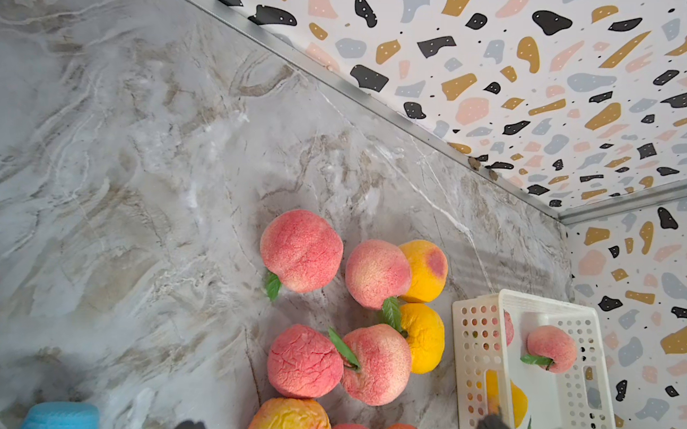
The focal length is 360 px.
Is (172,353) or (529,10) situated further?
(529,10)

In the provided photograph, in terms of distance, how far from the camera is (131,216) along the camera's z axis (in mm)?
286

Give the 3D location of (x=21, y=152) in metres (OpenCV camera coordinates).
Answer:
(-0.228, -0.041, 0.253)

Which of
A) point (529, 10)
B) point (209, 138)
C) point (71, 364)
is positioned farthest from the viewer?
point (529, 10)

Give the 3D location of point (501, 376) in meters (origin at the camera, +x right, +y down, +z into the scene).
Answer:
(0.188, 0.182, 0.420)

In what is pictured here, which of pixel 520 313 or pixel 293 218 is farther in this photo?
pixel 520 313

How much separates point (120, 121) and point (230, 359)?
210mm

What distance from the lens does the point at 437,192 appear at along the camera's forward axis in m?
0.558

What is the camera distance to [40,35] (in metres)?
0.278

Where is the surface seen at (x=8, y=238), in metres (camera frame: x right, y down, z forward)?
(-0.225, 0.015, 0.237)

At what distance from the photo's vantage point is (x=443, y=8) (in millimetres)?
413

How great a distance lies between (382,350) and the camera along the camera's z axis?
0.328 m

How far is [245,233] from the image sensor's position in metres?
0.344

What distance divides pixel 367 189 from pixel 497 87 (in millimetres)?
243

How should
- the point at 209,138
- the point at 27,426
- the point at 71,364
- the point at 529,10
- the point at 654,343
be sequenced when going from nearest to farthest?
the point at 27,426 → the point at 71,364 → the point at 209,138 → the point at 529,10 → the point at 654,343

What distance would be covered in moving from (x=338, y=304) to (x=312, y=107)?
221 millimetres

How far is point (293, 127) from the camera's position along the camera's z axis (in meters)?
0.410

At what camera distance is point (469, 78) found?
0.508m

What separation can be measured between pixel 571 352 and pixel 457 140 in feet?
1.239

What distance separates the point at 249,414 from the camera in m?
0.306

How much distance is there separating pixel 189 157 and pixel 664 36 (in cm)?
54.9

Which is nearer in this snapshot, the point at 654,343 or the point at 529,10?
the point at 529,10

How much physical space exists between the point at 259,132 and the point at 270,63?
0.276 feet
